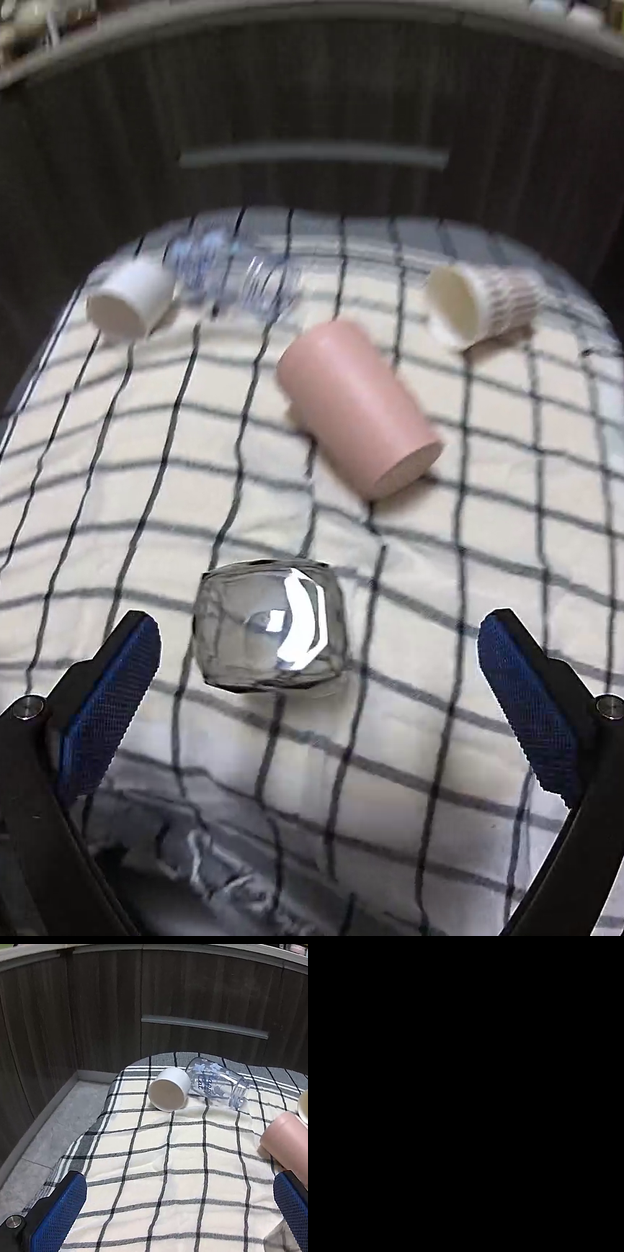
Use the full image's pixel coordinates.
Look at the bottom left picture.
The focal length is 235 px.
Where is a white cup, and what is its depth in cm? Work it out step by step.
Pixel: (169, 1089)
Endpoints: (162, 1110), (176, 1067)
Apparent span = √((176 − 162)² + (1110 − 1067)²) = 45 px
Real span ≈ 8.3 cm
Distance = focal length × real span ÷ apparent span = 235 × 8.3 ÷ 45 = 43.3 cm
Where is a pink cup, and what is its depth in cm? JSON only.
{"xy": [295, 1148], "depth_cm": 31.4}
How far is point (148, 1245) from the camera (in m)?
0.240
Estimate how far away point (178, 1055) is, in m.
0.611
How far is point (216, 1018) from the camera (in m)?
0.983
